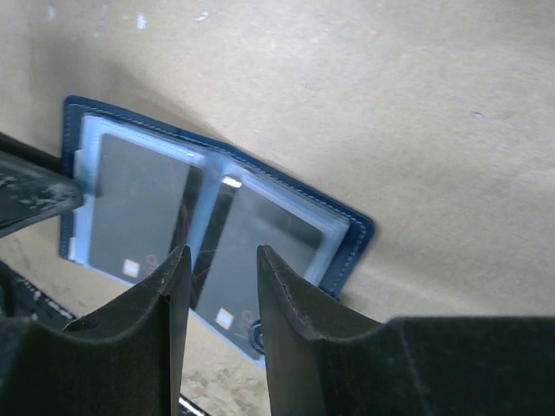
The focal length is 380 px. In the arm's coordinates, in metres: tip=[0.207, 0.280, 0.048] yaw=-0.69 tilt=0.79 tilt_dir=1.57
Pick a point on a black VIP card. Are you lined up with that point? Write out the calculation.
Black VIP card: at (147, 190)
Spot straight below the gripper: (259, 230)
Gap right in the picture ≈ -0.058 m
Gap up in the picture ≈ 0.014 m
Picture right, in the arm's axes = (cos(yaw), sin(yaw)) = (cos(-0.69), sin(-0.69)) = (0.771, -0.637)
Picture up, in the arm's axes = (-sin(yaw), cos(yaw)) = (0.637, 0.771)
Move = gap right × picture right + gap up × picture up = -0.058 × (0.771, -0.637) + 0.014 × (0.637, 0.771) = (-0.036, 0.048) m
New position = tip + move = (0.207, 0.280) + (-0.036, 0.048) = (0.171, 0.328) m
Distance to move = √((-0.036)² + 0.048²) = 0.060 m
Lined up (within 0.02 m)? 0.060 ≥ 0.02, so no
